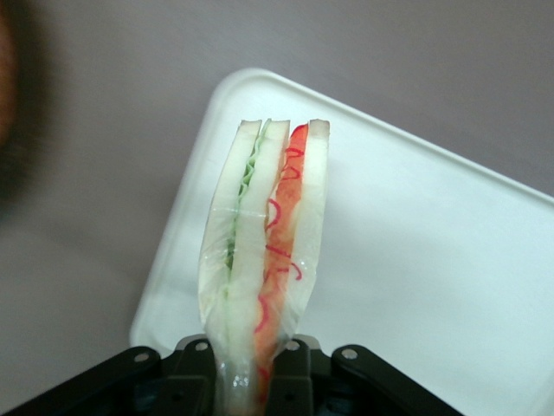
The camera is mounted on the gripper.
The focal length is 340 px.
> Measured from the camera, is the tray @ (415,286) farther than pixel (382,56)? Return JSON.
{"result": true}
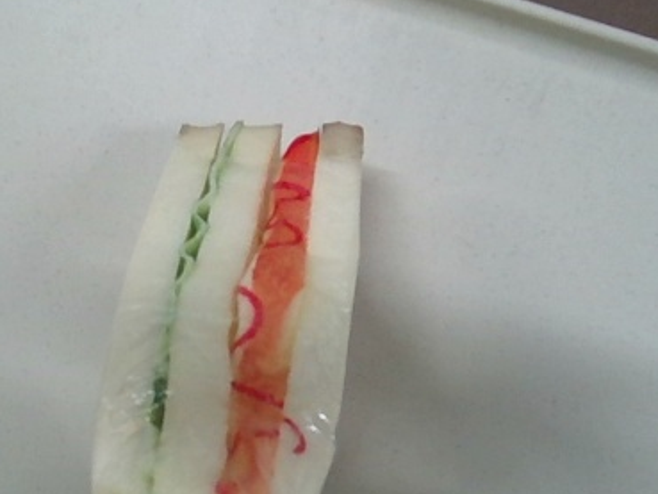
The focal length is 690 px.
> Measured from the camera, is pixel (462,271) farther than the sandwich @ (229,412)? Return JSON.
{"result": true}
